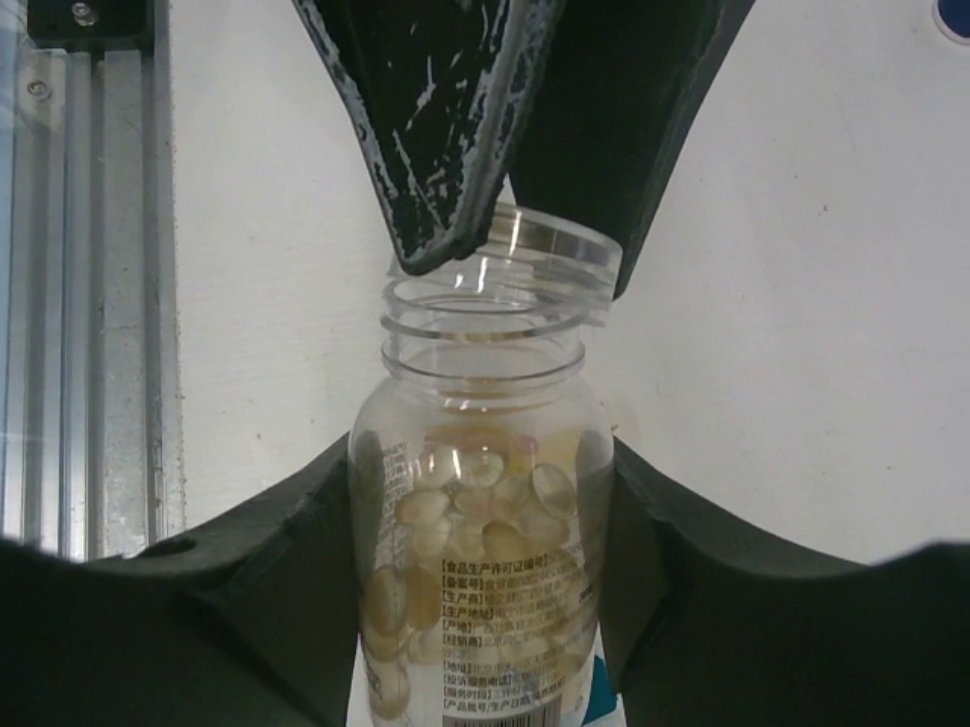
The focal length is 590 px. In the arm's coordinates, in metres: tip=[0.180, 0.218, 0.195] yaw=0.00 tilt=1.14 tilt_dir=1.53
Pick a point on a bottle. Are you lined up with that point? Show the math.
Bottle: pixel (482, 443)
Spot straight below the gripper: (481, 437)
Offset right in the image: about -0.004 m
Offset up in the image: about -0.009 m
Image right, in the arm's axes = (cos(yaw), sin(yaw)) = (cos(0.00), sin(0.00)) = (1.000, 0.000)
Image up, in the arm's axes = (-sin(yaw), cos(yaw)) = (0.000, 1.000)
Move = offset right * image right + offset up * image up = -0.004 * (1.000, 0.000) + (-0.009) * (0.000, 1.000) = (-0.004, -0.009) m
Target = tip + move = (0.180, 0.218) + (-0.004, -0.009) = (0.176, 0.209) m
Distance to move = sqrt((-0.004)^2 + (-0.009)^2) = 0.010 m
Lined up (within 0.02 m)? 0.010 < 0.02, so yes
